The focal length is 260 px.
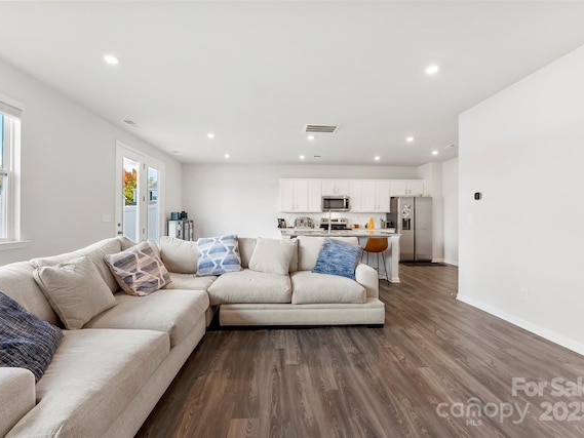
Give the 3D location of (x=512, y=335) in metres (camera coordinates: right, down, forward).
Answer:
(2.16, 1.15, 2.59)

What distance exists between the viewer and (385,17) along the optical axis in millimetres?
1871

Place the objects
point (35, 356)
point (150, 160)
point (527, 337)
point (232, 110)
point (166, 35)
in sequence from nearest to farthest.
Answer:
point (35, 356)
point (166, 35)
point (527, 337)
point (232, 110)
point (150, 160)

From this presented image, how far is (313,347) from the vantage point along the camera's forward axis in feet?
7.72

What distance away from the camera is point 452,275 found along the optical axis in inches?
206

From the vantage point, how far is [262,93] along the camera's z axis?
301cm

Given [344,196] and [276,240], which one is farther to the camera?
[344,196]

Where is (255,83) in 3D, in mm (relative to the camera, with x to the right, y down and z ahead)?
(-394, -1440, 2777)

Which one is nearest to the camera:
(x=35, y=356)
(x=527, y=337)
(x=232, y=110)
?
(x=35, y=356)

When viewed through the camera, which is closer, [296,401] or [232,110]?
[296,401]

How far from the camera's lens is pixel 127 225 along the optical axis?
4665 mm

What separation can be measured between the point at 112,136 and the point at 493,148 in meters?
5.28

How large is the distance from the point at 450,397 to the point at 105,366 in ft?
6.62

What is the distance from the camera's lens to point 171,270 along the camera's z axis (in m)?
3.17

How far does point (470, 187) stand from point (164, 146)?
5.37m

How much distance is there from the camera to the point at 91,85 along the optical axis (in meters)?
2.82

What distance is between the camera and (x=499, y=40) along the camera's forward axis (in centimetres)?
214

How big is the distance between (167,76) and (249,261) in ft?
7.18

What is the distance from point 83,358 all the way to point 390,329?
255 centimetres

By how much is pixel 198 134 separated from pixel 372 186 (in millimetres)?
4514

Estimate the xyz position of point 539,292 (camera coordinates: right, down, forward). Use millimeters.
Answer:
(2461, 735, 2633)

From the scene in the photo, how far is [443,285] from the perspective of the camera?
445cm

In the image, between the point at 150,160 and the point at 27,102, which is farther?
the point at 150,160
